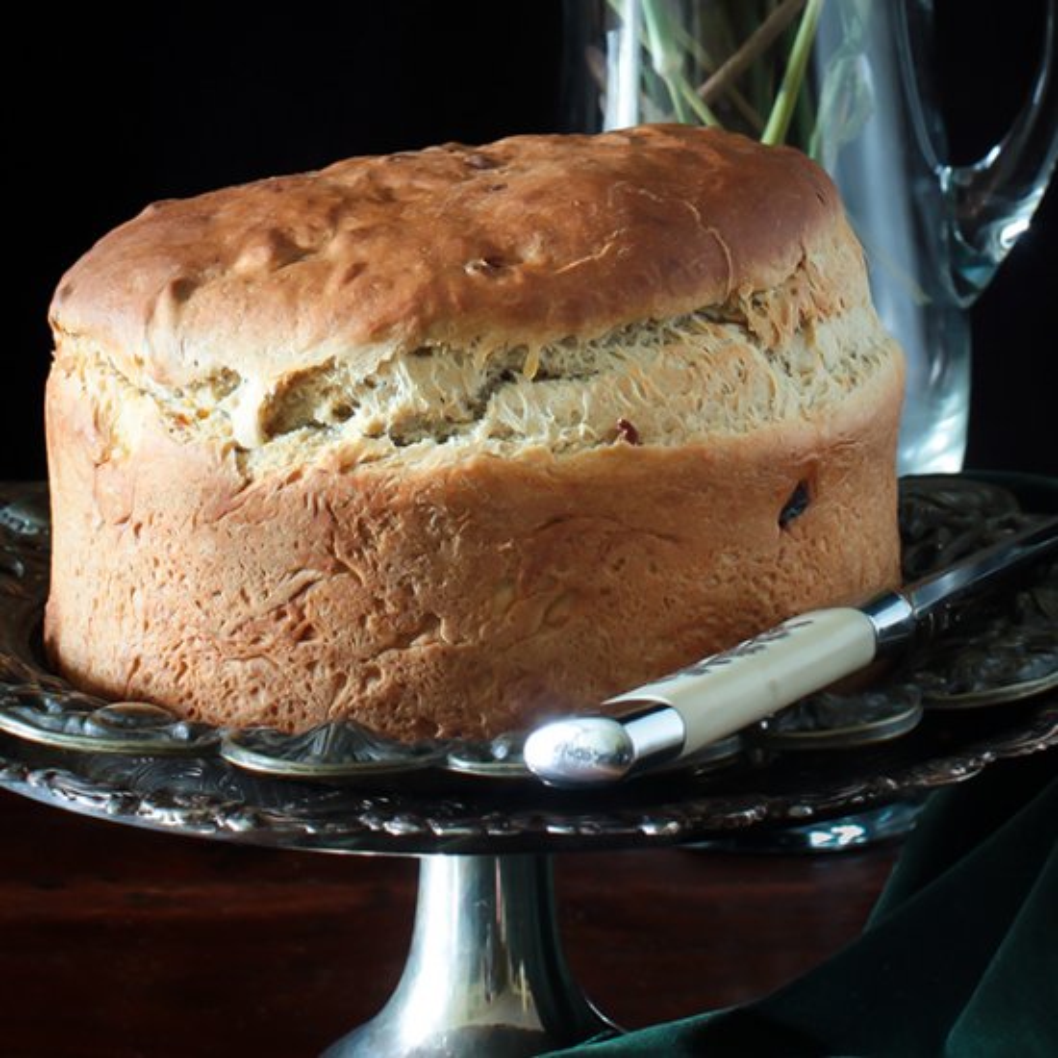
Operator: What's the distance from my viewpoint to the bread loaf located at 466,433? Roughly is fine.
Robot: ~82 cm
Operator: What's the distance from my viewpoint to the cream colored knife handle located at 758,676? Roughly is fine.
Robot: ~77 cm
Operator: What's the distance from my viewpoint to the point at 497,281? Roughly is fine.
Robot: ~81 cm
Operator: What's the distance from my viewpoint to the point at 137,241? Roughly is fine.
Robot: ~86 cm
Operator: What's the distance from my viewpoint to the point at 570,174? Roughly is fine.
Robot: ~85 cm
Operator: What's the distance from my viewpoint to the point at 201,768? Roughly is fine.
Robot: ~79 cm
